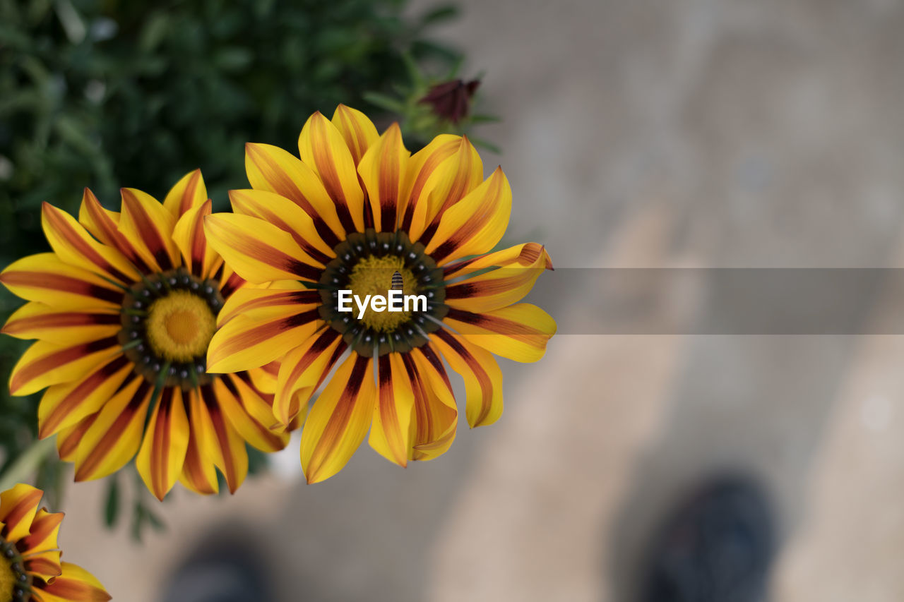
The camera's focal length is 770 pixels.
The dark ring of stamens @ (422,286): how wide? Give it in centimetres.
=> about 3cm
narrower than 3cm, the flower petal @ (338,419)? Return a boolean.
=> true
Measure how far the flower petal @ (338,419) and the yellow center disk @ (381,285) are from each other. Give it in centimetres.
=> about 3cm
